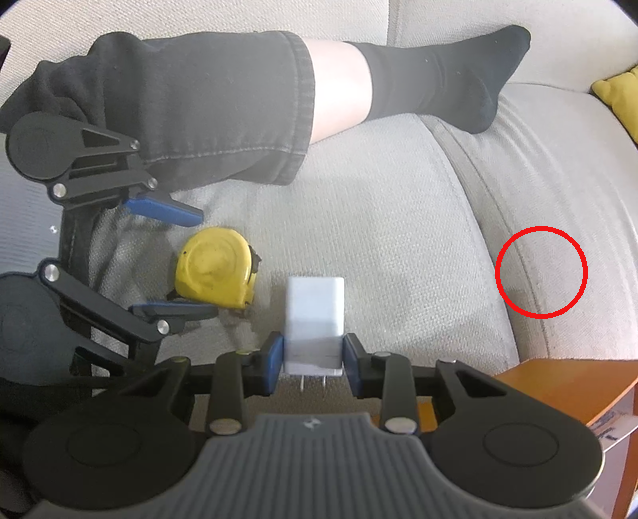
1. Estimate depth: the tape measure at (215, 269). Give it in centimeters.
18.1 cm.
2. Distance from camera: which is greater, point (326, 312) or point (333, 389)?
Point (333, 389).
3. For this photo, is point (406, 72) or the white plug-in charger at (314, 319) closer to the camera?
The white plug-in charger at (314, 319).
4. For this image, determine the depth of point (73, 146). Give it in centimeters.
10.4 cm.
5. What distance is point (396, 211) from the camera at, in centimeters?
21.7 cm.
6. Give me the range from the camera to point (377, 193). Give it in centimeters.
22.0 cm.
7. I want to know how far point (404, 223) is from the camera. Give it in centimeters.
21.4 cm.
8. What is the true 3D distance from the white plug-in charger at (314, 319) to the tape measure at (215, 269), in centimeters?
8.0 cm.
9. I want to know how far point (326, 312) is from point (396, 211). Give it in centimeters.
11.8 cm.
